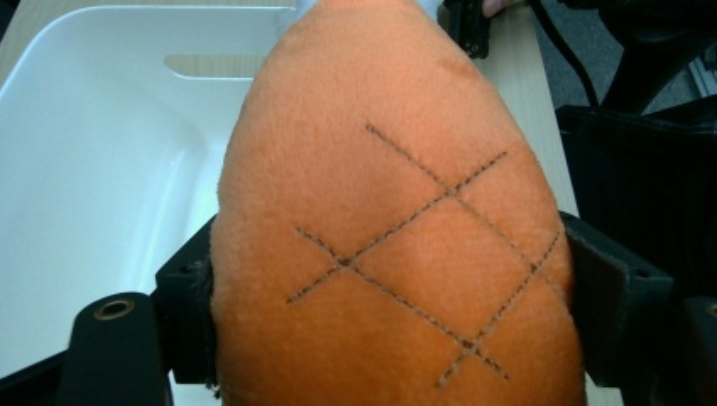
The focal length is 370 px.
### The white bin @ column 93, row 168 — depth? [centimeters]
The camera is 26.2 centimeters from the white bin @ column 93, row 168.

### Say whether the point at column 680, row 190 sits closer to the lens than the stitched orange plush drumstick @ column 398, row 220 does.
no

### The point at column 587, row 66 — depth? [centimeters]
Roughly 117.3 centimeters from the viewpoint.

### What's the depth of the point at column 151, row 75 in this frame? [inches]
Estimated at 10.6 inches.

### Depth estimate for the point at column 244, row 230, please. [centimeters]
6.5 centimeters, roughly.

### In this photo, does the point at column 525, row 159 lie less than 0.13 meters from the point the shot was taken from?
yes

